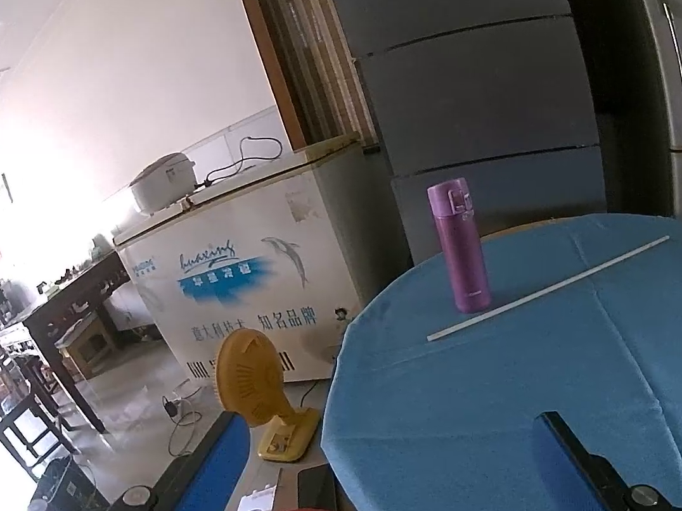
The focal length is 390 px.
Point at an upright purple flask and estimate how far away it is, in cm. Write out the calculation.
Location: (459, 246)
Edges: (442, 252), (480, 242)
Size in pixels = √((480 - 442)² + (252 - 242)²) = 39 px
Actual size ≈ 6.1 cm
Depth = focal length × actual size / size in pixels = 390 × 6.1 / 39 = 61.0 cm
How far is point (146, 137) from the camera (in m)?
1.813
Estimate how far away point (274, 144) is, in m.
1.555
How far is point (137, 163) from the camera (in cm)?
190.8
